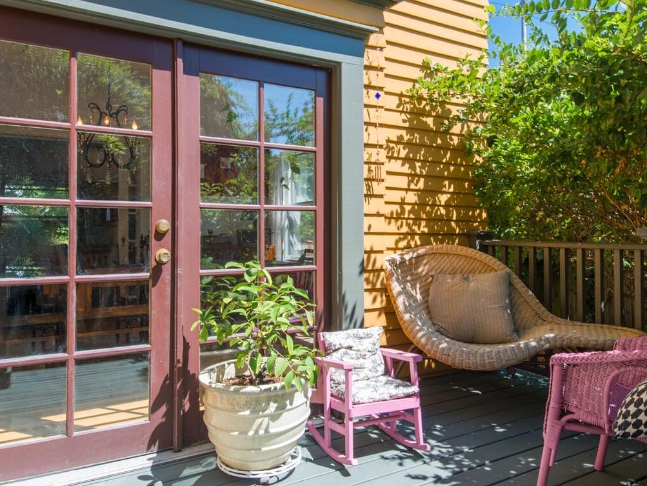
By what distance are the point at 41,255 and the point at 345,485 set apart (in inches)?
66.8

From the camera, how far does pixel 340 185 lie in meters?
3.18

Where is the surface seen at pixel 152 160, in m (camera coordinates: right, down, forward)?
(-0.86, -0.42, 2.60)

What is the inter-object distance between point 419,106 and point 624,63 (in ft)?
5.15

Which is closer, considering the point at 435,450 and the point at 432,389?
the point at 435,450

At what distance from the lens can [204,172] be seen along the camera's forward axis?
2.76 metres

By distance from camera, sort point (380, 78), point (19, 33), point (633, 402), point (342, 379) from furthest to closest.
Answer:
1. point (380, 78)
2. point (342, 379)
3. point (19, 33)
4. point (633, 402)

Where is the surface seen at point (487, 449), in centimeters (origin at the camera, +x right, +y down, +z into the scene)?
(83, 104, 268)

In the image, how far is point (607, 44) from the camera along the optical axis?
98.3 inches

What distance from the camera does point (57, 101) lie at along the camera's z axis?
2.40 m

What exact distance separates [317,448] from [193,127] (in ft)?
5.87

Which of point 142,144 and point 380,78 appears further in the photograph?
point 380,78

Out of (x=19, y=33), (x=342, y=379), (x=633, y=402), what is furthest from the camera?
(x=342, y=379)

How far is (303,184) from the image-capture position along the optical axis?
314 cm

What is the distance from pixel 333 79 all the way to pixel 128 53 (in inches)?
48.5

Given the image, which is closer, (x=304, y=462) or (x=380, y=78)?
(x=304, y=462)

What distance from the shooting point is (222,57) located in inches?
110

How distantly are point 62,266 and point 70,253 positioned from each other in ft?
0.23

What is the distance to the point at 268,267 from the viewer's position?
118 inches

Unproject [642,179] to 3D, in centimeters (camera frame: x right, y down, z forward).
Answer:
(173, -35, 278)

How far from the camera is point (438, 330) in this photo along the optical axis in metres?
3.52

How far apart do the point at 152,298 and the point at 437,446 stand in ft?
5.33

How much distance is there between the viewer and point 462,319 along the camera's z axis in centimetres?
348
